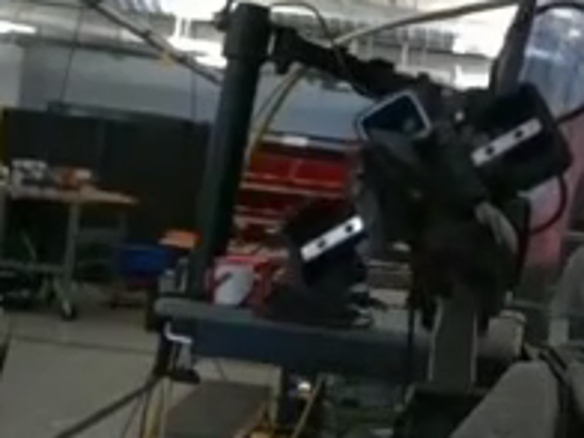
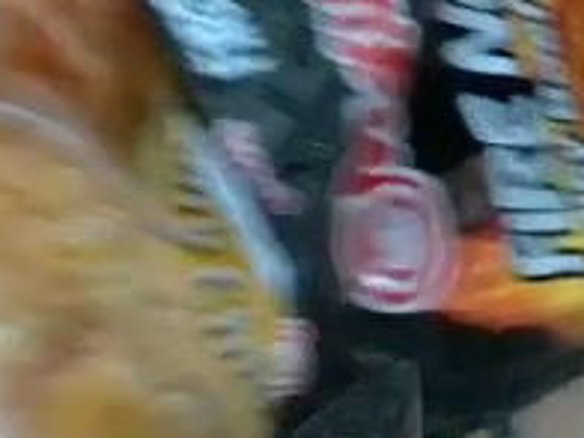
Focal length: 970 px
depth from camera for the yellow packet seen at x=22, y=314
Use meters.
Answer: 0.142 m
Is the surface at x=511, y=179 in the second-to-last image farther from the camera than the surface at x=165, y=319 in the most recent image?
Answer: yes
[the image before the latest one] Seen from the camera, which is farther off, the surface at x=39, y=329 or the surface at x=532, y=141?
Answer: the surface at x=39, y=329
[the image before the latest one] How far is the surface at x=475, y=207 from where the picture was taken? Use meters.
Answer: 0.552 m
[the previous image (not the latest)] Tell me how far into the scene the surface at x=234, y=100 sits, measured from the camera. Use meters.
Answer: 1.288 m
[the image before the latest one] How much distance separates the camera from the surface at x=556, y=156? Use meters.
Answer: 0.559 m
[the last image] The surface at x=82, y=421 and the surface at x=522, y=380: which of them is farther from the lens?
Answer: the surface at x=522, y=380
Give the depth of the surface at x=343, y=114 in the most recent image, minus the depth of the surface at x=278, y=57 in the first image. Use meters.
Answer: -1.158 m
